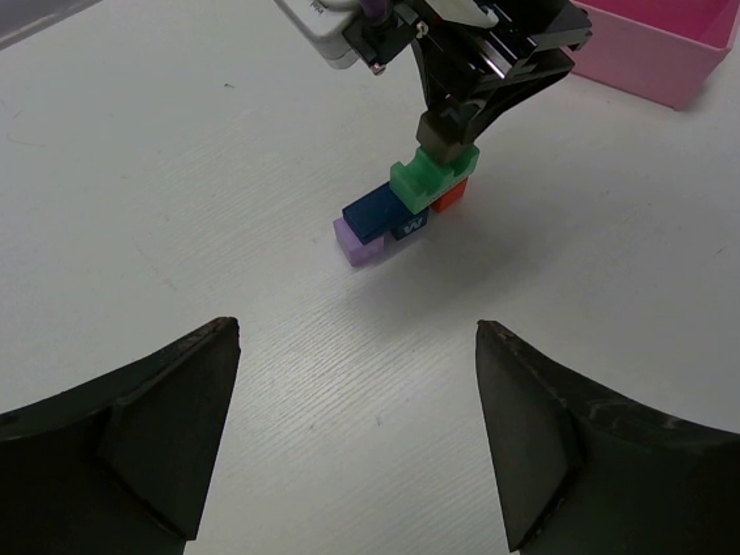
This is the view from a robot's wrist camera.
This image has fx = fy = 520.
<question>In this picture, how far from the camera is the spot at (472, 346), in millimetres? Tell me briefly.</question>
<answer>The spot at (472, 346) has a depth from the camera of 388 mm.</answer>
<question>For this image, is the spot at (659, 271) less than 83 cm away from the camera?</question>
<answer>Yes.</answer>
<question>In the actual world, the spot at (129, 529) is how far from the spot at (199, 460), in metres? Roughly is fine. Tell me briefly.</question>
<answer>The distance from the spot at (129, 529) to the spot at (199, 460) is 0.03 m.</answer>
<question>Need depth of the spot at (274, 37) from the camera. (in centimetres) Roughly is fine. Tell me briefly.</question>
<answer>The distance from the camera to the spot at (274, 37) is 49 cm.</answer>
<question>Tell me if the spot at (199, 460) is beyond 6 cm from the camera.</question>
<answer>Yes.</answer>
